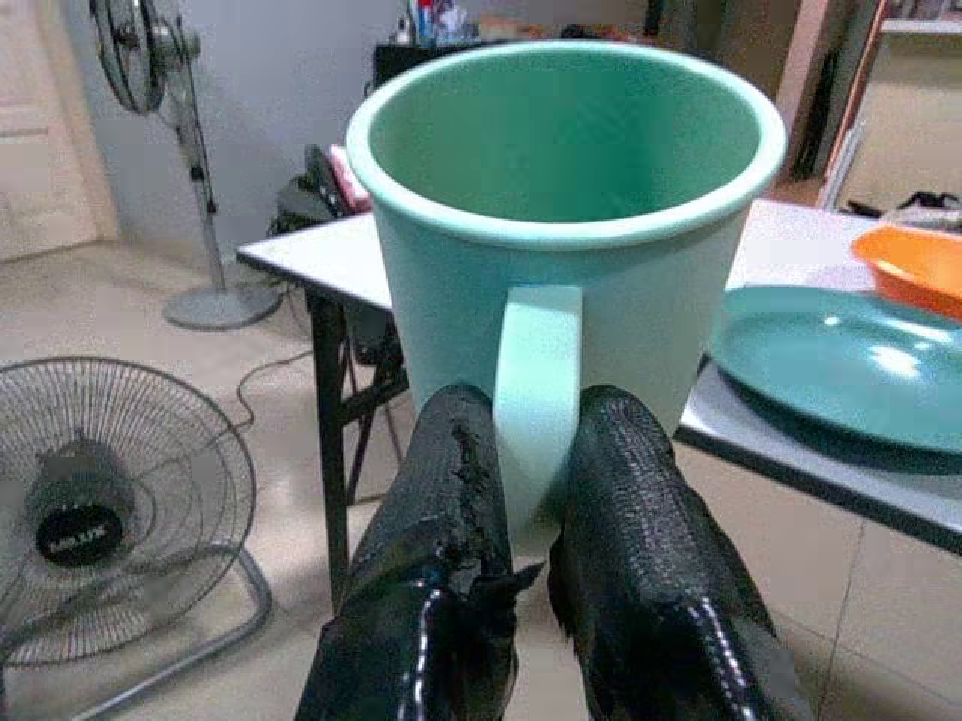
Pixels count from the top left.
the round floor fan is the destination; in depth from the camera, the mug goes farther
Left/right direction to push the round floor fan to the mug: right.
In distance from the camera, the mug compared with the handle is farther.
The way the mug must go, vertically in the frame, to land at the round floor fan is up.
